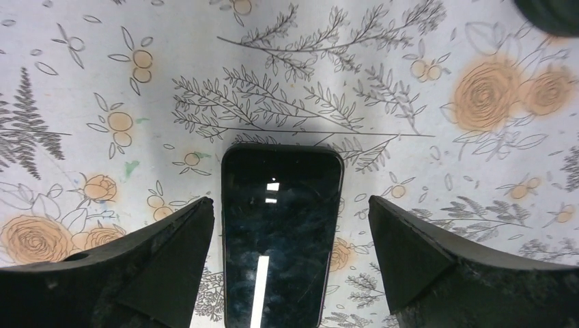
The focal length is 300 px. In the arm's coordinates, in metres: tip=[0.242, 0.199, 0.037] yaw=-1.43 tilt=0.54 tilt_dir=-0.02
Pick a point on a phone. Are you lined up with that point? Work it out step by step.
Phone: pixel (282, 179)
Where the gripper would land: (286, 183)
Offset right in the image ≈ -0.003 m
Offset up in the image ≈ 0.002 m
Image right, in the arm's axes = (cos(yaw), sin(yaw)) = (cos(-1.43), sin(-1.43)) = (0.140, -0.990)
Image up, in the arm's axes = (-sin(yaw), cos(yaw)) = (0.990, 0.140)
Move = offset right × image right + offset up × image up = -0.003 × (0.140, -0.990) + 0.002 × (0.990, 0.140) = (0.002, 0.003) m
Target = tip + move = (0.242, 0.199) + (0.002, 0.003) = (0.244, 0.202) m
Length of the move = √(0.002² + 0.003²) = 0.004 m
Lined up (within 0.02 m)? 0.004 < 0.02, so yes
